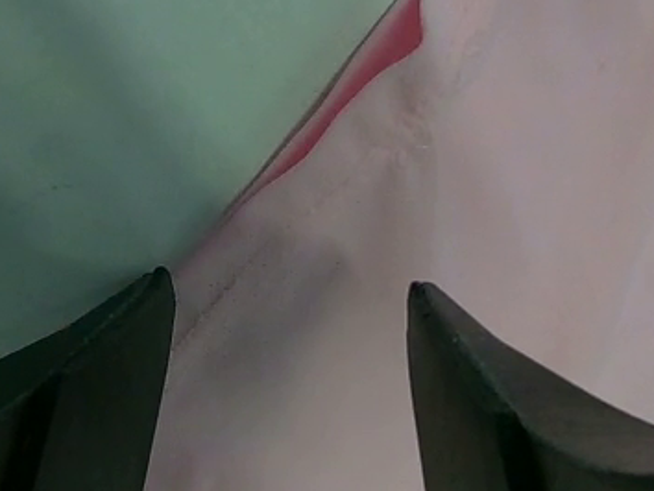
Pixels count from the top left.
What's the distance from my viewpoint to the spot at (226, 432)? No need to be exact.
18 cm
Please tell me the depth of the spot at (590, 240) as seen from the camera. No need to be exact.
23 cm
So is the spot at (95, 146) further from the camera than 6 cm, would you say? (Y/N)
Y
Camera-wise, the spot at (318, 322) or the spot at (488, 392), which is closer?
The spot at (488, 392)
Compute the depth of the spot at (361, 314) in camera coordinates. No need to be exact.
19 cm
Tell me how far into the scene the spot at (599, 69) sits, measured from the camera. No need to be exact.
20 cm
